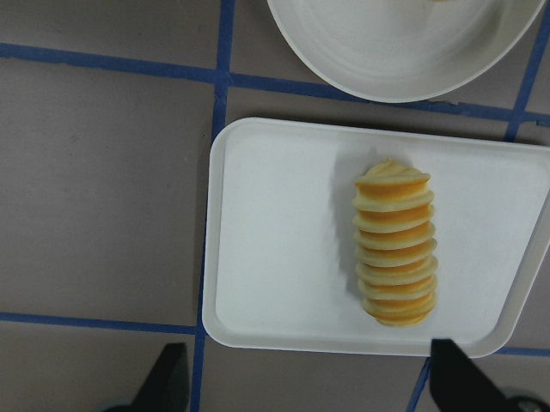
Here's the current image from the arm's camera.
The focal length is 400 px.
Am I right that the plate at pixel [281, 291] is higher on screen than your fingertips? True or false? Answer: True.
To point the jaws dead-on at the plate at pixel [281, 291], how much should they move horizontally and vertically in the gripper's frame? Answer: 8 millimetres left and 47 millimetres down.
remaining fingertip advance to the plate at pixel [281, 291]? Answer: 213 millimetres.
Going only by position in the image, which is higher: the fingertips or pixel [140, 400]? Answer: The fingertips.
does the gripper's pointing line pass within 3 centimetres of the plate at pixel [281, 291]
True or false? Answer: False.
